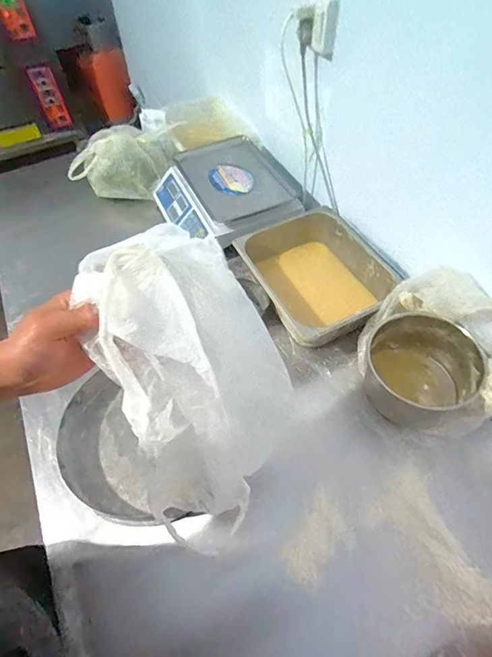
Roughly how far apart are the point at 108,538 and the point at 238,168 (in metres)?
0.931

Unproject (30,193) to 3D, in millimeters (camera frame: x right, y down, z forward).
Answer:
(-673, -423, 1197)

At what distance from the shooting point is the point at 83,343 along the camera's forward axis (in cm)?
35.2

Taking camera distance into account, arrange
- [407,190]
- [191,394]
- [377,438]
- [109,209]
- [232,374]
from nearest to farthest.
1. [191,394]
2. [232,374]
3. [377,438]
4. [407,190]
5. [109,209]

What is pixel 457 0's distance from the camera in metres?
0.685

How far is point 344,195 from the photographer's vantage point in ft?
3.059

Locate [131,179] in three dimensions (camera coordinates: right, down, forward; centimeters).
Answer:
(-32.6, -42.4, 109.2)

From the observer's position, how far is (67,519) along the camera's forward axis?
0.652m

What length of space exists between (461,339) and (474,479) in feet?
0.882

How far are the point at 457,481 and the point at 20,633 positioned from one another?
732mm

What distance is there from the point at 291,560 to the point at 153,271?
1.705ft

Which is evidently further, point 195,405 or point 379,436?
point 379,436

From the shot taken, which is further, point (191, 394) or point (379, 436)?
point (379, 436)

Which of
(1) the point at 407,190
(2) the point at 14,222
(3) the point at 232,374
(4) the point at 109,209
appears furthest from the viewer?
(2) the point at 14,222

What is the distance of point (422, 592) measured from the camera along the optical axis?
58.3cm

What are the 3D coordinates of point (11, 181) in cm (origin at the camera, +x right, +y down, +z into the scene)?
(-72.9, -45.8, 119.0)

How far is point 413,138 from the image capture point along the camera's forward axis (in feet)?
2.689

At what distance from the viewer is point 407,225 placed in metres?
0.881

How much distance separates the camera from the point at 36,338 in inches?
13.10

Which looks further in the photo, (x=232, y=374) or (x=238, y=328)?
(x=232, y=374)

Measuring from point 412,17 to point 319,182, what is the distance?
0.354m

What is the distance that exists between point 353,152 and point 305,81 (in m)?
0.186

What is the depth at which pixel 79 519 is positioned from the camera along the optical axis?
0.655 meters
